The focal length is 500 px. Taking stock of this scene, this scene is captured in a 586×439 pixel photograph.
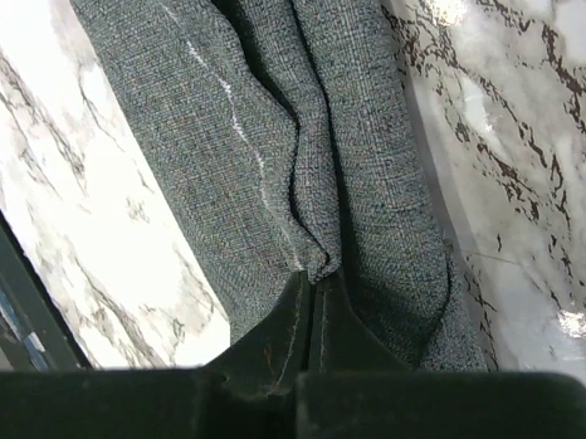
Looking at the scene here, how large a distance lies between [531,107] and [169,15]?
0.321ft

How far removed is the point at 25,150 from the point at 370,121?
21.4 centimetres

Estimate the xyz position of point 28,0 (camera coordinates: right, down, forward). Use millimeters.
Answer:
(-107, -89, 209)

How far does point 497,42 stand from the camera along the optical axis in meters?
0.10

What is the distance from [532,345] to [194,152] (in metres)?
0.11

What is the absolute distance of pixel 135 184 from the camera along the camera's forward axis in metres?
0.21

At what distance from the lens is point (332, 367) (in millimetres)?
79

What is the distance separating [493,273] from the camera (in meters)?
0.13

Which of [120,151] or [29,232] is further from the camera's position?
[29,232]

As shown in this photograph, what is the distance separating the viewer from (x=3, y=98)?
258 mm

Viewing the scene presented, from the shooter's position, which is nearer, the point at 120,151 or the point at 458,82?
the point at 458,82

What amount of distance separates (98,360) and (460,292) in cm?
26.2

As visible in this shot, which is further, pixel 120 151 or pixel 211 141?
pixel 120 151

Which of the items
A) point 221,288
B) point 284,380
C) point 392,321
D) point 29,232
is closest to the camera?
point 284,380

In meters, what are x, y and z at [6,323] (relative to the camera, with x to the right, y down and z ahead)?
(-0.212, 0.078, 0.386)

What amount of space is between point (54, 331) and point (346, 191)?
0.30 m

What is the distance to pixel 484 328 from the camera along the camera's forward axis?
0.14 m

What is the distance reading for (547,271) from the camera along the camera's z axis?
11.8 centimetres

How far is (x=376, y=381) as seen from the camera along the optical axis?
0.03 m

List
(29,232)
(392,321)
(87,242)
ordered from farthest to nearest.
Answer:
(29,232) → (87,242) → (392,321)

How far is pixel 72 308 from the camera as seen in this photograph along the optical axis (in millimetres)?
312

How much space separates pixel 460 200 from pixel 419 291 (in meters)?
0.03

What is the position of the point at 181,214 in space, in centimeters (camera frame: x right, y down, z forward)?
(-3.6, -0.2, 16.7)
